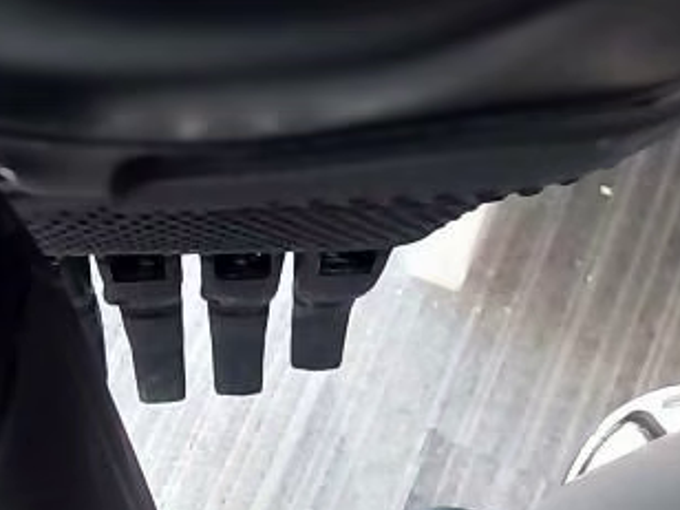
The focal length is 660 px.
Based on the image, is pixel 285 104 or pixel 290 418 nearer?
pixel 285 104

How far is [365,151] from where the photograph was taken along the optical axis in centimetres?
6.8

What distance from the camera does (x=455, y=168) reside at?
76 mm

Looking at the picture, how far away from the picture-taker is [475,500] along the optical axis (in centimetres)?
62.0

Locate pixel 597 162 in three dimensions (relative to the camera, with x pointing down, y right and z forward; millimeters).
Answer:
(-10, 29, 86)

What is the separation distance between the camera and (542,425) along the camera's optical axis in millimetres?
639

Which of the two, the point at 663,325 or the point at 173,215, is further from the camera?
the point at 663,325

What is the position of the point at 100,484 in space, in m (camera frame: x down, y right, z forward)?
(0.024, -0.025, 0.064)

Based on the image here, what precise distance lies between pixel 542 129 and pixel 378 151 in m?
0.016

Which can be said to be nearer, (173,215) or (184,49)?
(184,49)

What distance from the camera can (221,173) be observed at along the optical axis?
0.217ft

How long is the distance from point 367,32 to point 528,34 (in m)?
0.013

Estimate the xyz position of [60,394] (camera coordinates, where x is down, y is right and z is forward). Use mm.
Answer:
(13, -26, 59)

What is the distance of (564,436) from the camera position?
635mm

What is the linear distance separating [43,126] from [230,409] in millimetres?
643

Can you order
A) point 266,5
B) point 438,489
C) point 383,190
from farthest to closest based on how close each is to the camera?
point 438,489
point 383,190
point 266,5

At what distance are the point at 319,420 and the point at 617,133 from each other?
605 mm

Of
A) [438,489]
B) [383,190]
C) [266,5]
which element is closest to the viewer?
[266,5]

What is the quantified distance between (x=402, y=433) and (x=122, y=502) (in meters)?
0.599

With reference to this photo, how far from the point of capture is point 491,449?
635 mm

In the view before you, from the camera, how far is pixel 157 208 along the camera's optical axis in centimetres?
7.1

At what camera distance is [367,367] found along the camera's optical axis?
0.672m

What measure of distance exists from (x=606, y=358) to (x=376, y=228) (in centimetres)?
61.4
